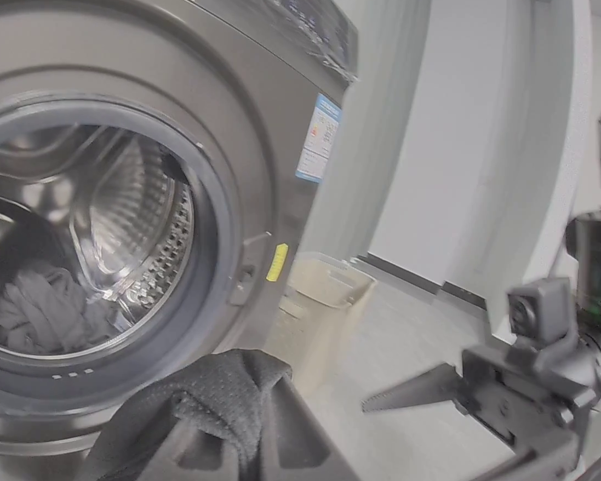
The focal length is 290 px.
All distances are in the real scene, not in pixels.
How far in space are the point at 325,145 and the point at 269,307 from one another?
0.838 feet

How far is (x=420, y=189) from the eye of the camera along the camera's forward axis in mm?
2317

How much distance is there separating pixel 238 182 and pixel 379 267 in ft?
7.74

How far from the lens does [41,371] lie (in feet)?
0.75

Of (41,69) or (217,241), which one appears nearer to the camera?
(41,69)

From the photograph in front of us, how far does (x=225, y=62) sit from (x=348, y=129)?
1440 millimetres

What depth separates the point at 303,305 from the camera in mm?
674

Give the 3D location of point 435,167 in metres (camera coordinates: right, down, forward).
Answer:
(1.121, -0.571, 2.242)

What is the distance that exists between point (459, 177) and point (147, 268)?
93.42 inches

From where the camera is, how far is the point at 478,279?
2359 mm

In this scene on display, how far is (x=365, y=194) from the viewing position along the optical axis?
6.738 feet

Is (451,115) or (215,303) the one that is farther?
(451,115)

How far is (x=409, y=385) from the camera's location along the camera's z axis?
19.4 cm

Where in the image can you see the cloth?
(221, 392)

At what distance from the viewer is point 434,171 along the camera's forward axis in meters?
2.25

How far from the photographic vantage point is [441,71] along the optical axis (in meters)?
2.10

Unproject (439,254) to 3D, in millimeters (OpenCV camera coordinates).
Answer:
(1156, 129, 2329)
